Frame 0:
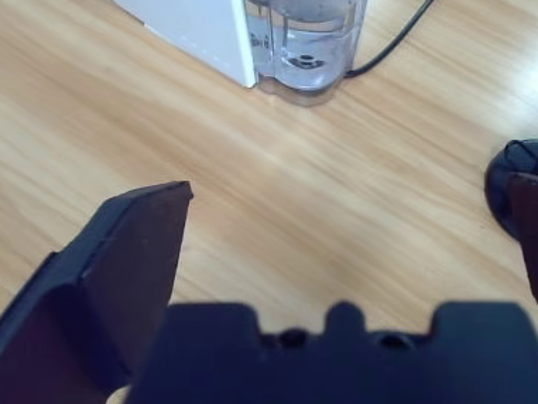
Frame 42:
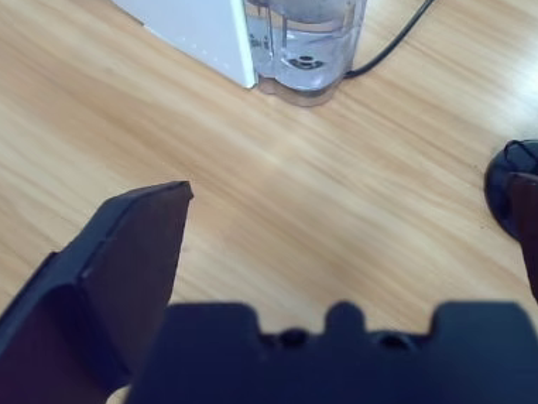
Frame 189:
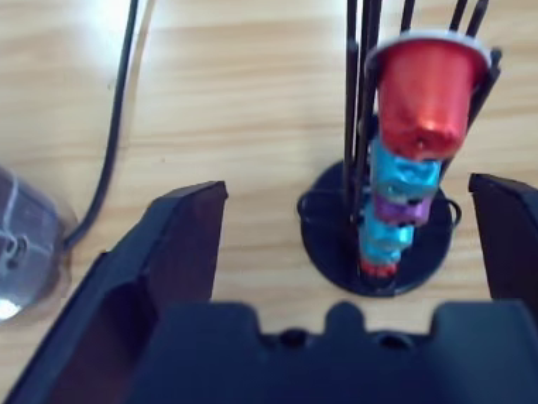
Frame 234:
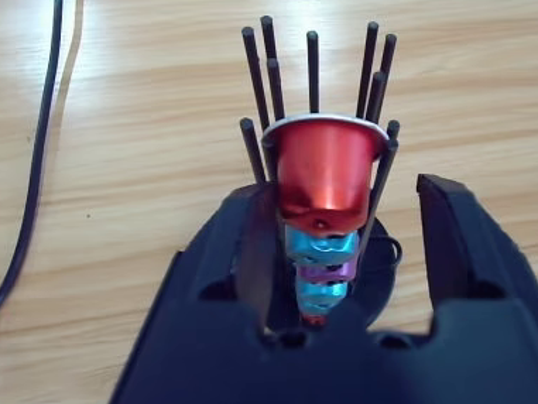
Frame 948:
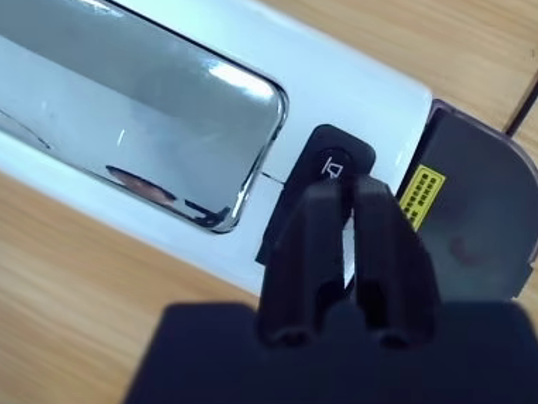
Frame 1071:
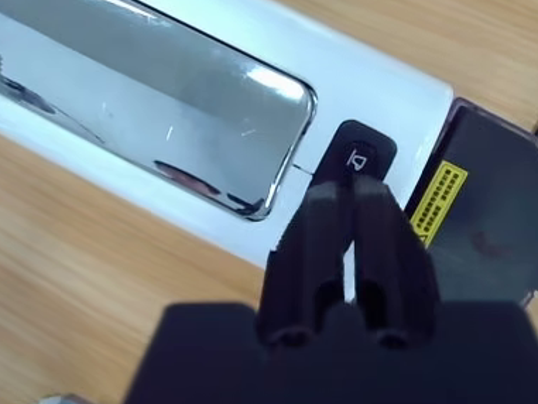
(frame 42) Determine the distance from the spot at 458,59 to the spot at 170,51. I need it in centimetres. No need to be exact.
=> around 29 cm
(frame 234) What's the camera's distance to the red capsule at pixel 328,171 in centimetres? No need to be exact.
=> around 10 cm
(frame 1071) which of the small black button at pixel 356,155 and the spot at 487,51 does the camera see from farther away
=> the spot at 487,51
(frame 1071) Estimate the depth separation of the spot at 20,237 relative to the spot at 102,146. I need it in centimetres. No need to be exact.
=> around 28 cm
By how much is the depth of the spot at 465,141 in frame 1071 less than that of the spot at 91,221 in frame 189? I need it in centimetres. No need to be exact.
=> 16 cm
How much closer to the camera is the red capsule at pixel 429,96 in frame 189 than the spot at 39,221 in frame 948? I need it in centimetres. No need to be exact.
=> 29 cm
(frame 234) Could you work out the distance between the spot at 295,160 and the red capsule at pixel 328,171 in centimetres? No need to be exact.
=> around 1 cm
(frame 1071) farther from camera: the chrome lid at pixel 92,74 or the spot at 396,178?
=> the chrome lid at pixel 92,74
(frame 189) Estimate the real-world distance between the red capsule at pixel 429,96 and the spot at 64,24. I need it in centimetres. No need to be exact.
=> around 40 cm
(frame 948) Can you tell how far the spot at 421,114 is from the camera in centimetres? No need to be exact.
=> around 13 cm
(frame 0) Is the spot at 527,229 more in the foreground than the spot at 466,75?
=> yes
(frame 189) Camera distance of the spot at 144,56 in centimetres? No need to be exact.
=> around 39 cm
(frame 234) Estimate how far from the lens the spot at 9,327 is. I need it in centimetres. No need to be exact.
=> around 31 cm
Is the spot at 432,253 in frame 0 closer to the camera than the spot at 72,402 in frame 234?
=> no
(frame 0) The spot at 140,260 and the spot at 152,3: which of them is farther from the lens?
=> the spot at 152,3
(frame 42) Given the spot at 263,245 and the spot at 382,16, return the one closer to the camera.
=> the spot at 263,245
